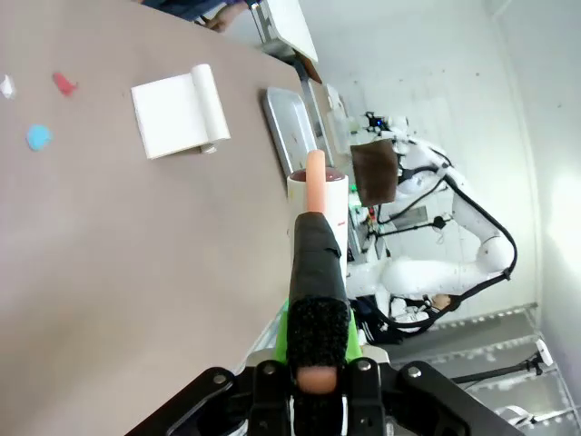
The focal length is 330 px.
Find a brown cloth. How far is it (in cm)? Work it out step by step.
Position in the image: (374, 158)
Edges: (371, 143), (382, 202)
Size in pixels = √((382 − 371)² + (202 − 143)²) = 60 px
True size ≈ 16.1 cm
Depth = focal length × true size / size in pixels = 330 × 16.1 / 60 = 88.6 cm
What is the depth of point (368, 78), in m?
3.557
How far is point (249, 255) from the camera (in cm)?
59.6
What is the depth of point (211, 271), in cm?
48.8
